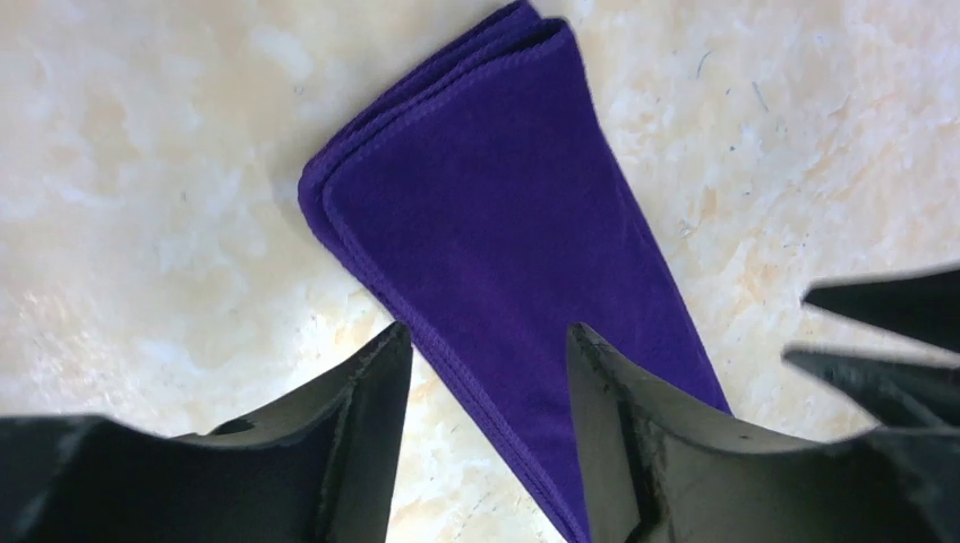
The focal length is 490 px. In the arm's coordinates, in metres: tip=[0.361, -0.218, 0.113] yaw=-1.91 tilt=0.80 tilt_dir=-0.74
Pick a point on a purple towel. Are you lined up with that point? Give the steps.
Purple towel: at (468, 204)
Going straight down, the gripper lands at: (414, 285)
Offset right in the image ≈ 0.027 m
Offset up in the image ≈ 0.038 m
Image right, in the arm's axes = (cos(yaw), sin(yaw)) = (cos(-1.91), sin(-1.91)) = (-0.333, -0.943)
Image up, in the arm's axes = (-sin(yaw), cos(yaw)) = (0.943, -0.333)
Move = offset right * image right + offset up * image up = 0.027 * (-0.333, -0.943) + 0.038 * (0.943, -0.333) = (0.027, -0.038) m
Target = tip + move = (0.361, -0.218) + (0.027, -0.038) = (0.388, -0.256) m
Length of the move = sqrt(0.027^2 + (-0.038)^2) = 0.047 m
Lined up (within 0.02 m)? 0.047 >= 0.02, so no
